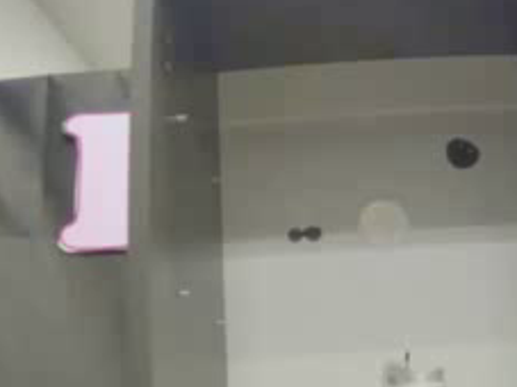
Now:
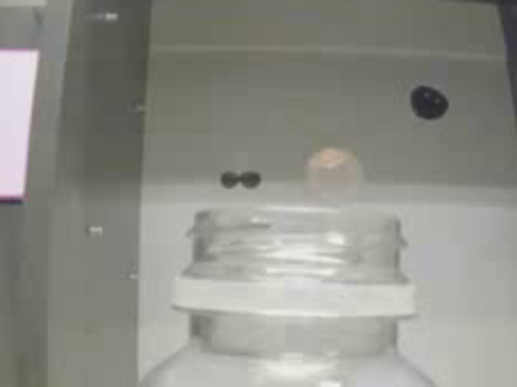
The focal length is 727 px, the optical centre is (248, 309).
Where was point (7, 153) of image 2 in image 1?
[107, 208]
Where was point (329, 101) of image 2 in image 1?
[376, 159]
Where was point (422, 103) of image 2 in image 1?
[457, 154]
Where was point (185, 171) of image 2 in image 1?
[258, 229]
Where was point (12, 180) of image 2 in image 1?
[114, 233]
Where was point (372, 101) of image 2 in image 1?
[413, 156]
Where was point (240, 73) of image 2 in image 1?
[299, 140]
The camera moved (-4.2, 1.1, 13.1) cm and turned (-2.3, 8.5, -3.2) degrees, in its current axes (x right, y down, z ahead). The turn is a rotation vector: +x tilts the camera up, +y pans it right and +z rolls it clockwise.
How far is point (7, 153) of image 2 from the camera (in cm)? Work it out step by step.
Match in image 1: (107, 208)
Lens distortion: too large to triangulate
Depth by eye ≈ 120.3 cm
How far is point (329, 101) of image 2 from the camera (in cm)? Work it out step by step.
Match in image 1: (376, 159)
Lens distortion: too large to triangulate
Depth by eye ≈ 70.1 cm
